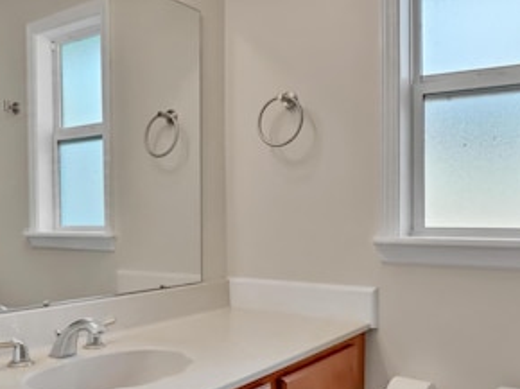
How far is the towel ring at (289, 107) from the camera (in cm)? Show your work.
Edge pixels: (281, 92), (280, 148)
Real span ~ 20.0 cm
Span in the image = sqrt((281 - 280)**2 + (148 - 92)**2) = 56 px
Focal length ~ 550 px
Distance from the camera = focal length * real span / span in the image = 550 * 20.0 / 56 = 196.4 cm
